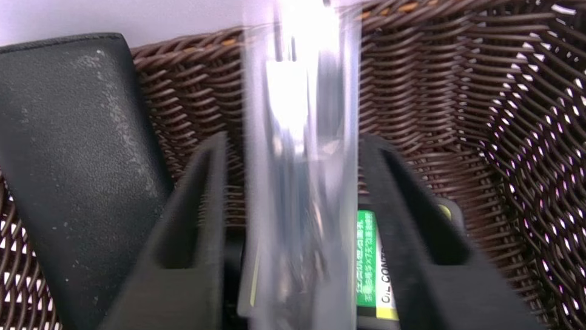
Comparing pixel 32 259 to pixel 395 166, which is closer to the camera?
pixel 395 166

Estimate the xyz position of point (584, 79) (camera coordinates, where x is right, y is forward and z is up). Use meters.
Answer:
(0.119, 0.169, 0.035)

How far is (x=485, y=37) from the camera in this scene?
18.6 cm

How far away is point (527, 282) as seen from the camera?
0.202 metres

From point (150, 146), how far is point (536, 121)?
0.181 m

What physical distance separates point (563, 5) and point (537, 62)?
0.085 feet

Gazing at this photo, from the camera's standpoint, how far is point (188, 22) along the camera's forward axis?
0.185 m

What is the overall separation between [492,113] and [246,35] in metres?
0.136

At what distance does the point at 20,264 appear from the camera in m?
0.182

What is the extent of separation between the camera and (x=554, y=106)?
0.607 ft

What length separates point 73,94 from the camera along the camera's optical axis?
15.8cm

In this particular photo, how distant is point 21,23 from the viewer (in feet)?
0.575

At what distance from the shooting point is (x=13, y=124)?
154 mm

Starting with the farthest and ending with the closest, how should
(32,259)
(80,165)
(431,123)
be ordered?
1. (431,123)
2. (32,259)
3. (80,165)

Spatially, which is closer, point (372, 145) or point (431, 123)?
point (372, 145)

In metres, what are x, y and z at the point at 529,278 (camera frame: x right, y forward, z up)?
(0.116, 0.203, -0.055)

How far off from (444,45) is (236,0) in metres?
0.100

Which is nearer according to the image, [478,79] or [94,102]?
[94,102]

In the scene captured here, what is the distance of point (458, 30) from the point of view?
0.596 ft

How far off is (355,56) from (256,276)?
0.112 m

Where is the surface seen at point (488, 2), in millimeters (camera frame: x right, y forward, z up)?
(83, 171, 69)

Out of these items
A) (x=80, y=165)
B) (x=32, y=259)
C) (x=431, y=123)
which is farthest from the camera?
(x=431, y=123)

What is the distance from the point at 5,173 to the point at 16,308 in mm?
67
